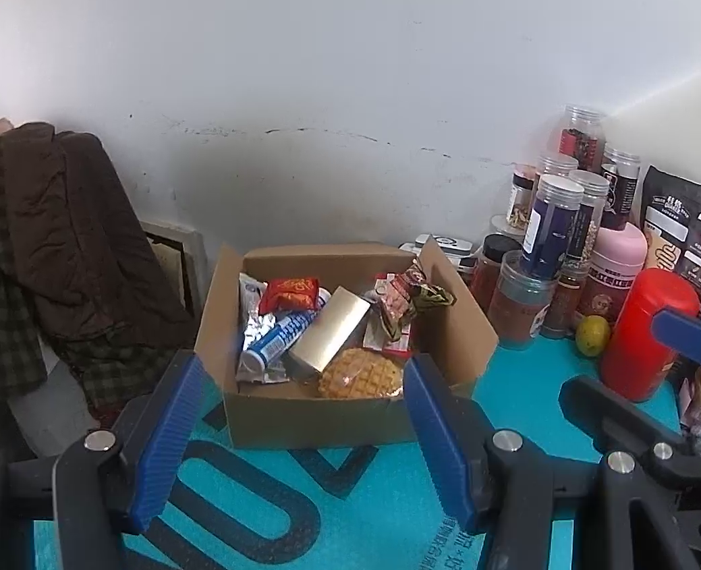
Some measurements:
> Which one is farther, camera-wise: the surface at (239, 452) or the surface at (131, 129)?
the surface at (131, 129)
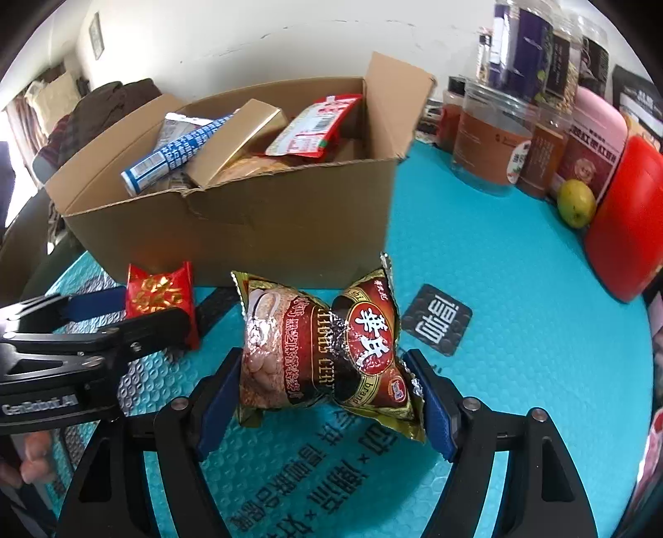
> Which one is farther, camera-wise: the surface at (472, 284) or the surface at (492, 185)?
the surface at (492, 185)
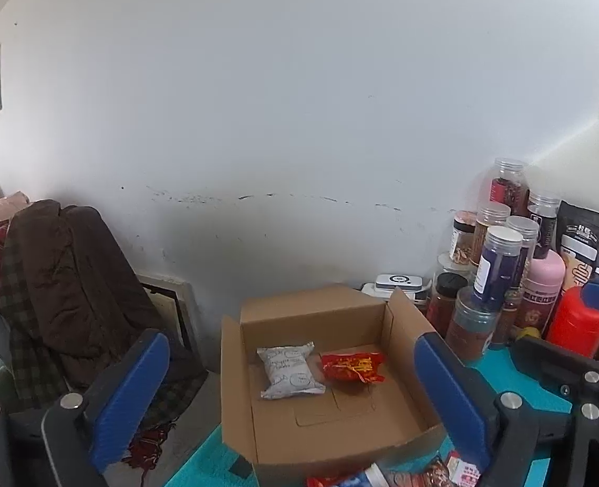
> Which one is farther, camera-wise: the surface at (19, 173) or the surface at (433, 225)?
the surface at (19, 173)
